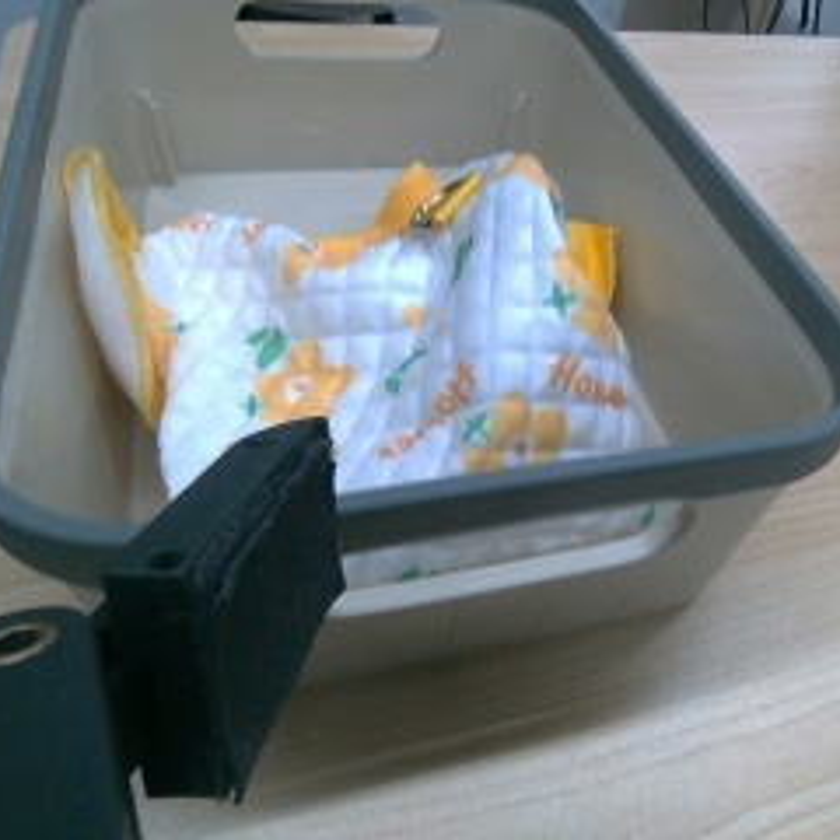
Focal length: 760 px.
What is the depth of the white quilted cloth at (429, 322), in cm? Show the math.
Actual size: about 12.9 cm
Endpoints: (101, 334), (608, 317)
Size in pixels = sqrt((608 - 101)^2 + (334 - 317)^2) = 507 px
Distance from the camera = focal length * actual size / size in pixels = 760 * 12.9 / 507 = 19.3 cm
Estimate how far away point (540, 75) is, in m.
0.34
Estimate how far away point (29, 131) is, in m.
0.19
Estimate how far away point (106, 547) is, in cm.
12.3
